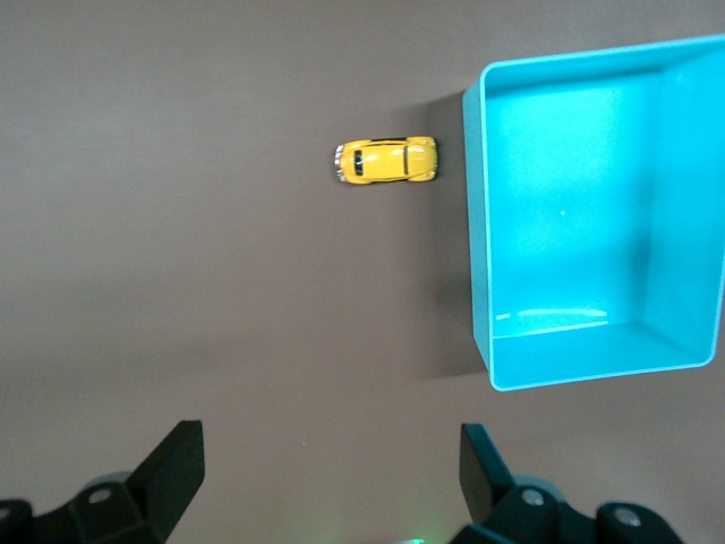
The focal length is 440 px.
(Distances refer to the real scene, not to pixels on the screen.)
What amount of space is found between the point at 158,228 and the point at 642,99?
563 mm

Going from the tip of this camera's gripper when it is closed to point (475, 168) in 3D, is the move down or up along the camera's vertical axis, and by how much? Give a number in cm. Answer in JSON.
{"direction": "up", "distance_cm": 16.6}

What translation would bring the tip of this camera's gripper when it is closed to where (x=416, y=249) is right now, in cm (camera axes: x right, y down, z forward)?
(7.1, -8.8, 35.7)

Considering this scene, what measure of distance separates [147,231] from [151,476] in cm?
44.5

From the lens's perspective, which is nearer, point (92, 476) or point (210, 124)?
point (210, 124)

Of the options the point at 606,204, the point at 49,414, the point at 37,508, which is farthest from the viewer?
the point at 37,508

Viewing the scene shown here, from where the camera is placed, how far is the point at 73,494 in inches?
23.60

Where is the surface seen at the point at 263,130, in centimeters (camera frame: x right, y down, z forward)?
(-11.1, -15.6, 47.7)

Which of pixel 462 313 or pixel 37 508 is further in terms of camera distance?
pixel 37 508

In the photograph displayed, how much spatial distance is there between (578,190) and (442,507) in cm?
47.0

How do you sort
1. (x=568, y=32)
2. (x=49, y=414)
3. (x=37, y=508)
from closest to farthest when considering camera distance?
(x=568, y=32)
(x=49, y=414)
(x=37, y=508)

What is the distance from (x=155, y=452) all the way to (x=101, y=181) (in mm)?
455

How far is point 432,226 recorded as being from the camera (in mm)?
514

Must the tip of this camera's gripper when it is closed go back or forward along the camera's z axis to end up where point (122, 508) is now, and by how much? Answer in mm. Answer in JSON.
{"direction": "back", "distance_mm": 62}

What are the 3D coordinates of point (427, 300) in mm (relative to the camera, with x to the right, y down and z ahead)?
(76, 33, 539)

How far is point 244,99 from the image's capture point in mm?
467

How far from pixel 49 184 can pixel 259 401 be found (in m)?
0.353

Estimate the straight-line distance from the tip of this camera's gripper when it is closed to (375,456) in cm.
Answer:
47.6

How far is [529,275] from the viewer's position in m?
0.535

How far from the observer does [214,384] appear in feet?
1.837

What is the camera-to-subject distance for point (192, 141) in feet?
1.563

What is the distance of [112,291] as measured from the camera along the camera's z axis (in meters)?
0.520

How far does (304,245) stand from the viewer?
0.514 meters

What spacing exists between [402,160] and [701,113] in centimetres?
29.5

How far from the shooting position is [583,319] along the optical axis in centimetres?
55.5

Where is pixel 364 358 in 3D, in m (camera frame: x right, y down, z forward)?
(-0.001, 0.108, 0.558)
